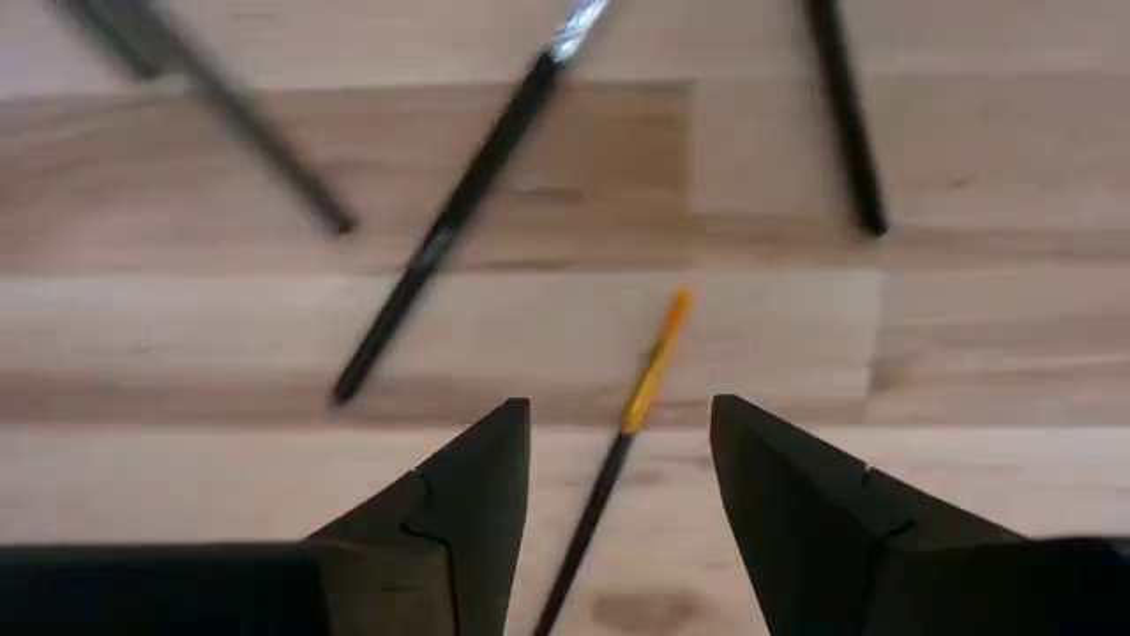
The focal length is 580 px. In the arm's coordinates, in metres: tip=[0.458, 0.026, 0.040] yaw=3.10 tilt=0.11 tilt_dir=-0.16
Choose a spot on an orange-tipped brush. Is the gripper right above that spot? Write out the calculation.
Orange-tipped brush: pixel (629, 426)
Where the gripper would land: (636, 337)
Gap right in the picture ≈ 0.000 m
Gap up in the picture ≈ -0.025 m
Picture right, in the arm's axes = (cos(yaw), sin(yaw)) = (cos(3.10), sin(3.10)) = (-0.999, 0.042)
Picture up, in the arm's axes = (-sin(yaw), cos(yaw)) = (-0.042, -0.999)
Move = gap right * picture right + gap up * picture up = 0.000 * (-0.999, 0.042) + (-0.025) * (-0.042, -0.999) = (0.001, 0.025) m
Target = tip + move = (0.458, 0.026) + (0.001, 0.025) = (0.459, 0.051) m
Distance to move = sqrt(0.001^2 + 0.025^2) = 0.025 m
Lined up (within 0.02 m)? 0.025 >= 0.02, so no
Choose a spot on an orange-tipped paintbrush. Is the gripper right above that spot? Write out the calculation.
Orange-tipped paintbrush: pixel (652, 361)
Where the gripper would land: (636, 337)
Gap right in the picture ≈ 0.005 m
Gap up in the picture ≈ -0.006 m
Picture right, in the arm's axes = (cos(yaw), sin(yaw)) = (cos(3.10), sin(3.10)) = (-0.999, 0.042)
Picture up, in the arm's axes = (-sin(yaw), cos(yaw)) = (-0.042, -0.999)
Move = gap right * picture right + gap up * picture up = 0.005 * (-0.999, 0.042) + (-0.006) * (-0.042, -0.999) = (-0.005, 0.006) m
Target = tip + move = (0.458, 0.026) + (-0.005, 0.006) = (0.453, 0.032) m
Distance to move = sqrt((-0.005)^2 + 0.006^2) = 0.008 m
Lined up (within 0.02 m)? 0.008 < 0.02, so yes
